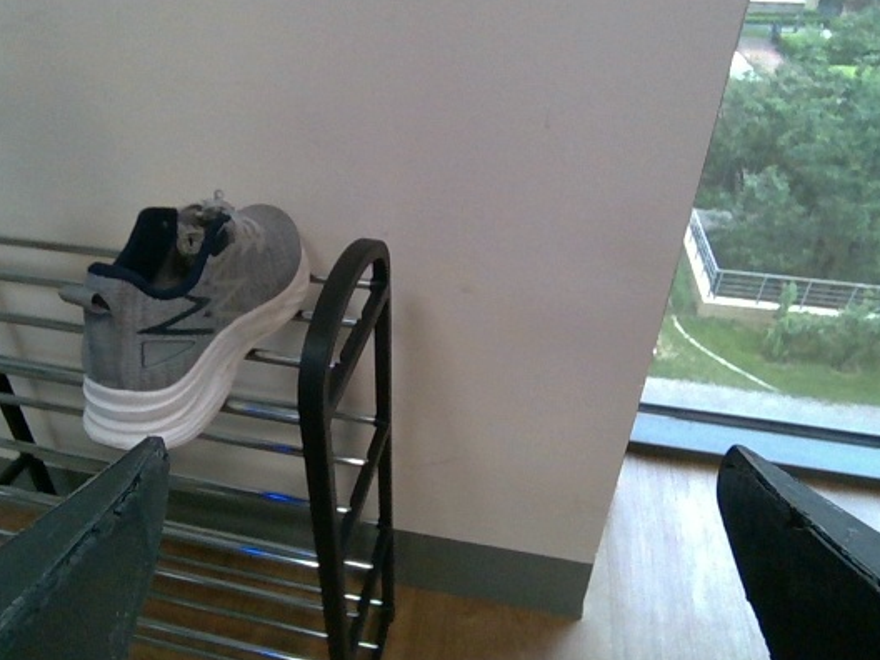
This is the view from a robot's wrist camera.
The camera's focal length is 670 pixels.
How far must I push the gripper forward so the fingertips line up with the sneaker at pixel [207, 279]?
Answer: 30.2 cm.
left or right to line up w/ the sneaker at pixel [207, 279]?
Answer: Left.
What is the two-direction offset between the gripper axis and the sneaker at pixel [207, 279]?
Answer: Left: 12.6 cm / down: 12.4 cm.
